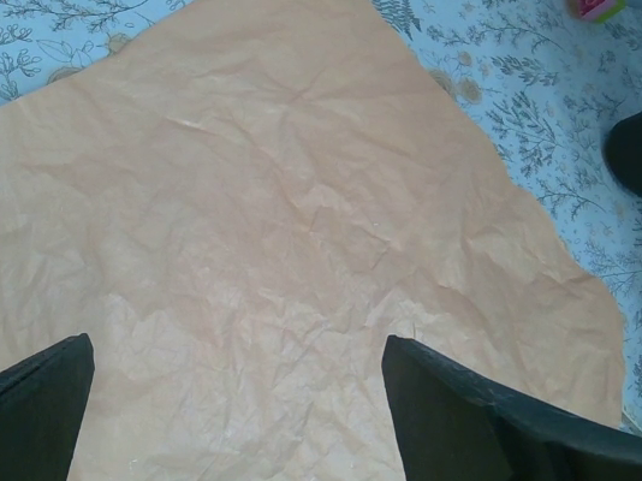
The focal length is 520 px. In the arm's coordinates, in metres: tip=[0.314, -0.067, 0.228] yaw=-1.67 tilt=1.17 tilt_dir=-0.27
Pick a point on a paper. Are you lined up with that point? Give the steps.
Paper: at (237, 206)
Where the gripper would land if it went straight down: (121, 389)
Error right in the image ≈ 0.077 m
Error up in the image ≈ 0.140 m
Image right, in the arm's axes = (cos(yaw), sin(yaw)) = (cos(-1.67), sin(-1.67)) = (-0.099, -0.995)
Image up, in the arm's axes = (-sin(yaw), cos(yaw)) = (0.995, -0.099)
Move = error right · image right + error up · image up = 0.077 · (-0.099, -0.995) + 0.140 · (0.995, -0.099) = (0.132, -0.090) m
Target = tip + move = (0.314, -0.067) + (0.132, -0.090) = (0.446, -0.157) m
Distance to move = √(0.132² + (-0.090)²) = 0.160 m
Lined up (within 0.02 m)? 0.160 ≥ 0.02, so no
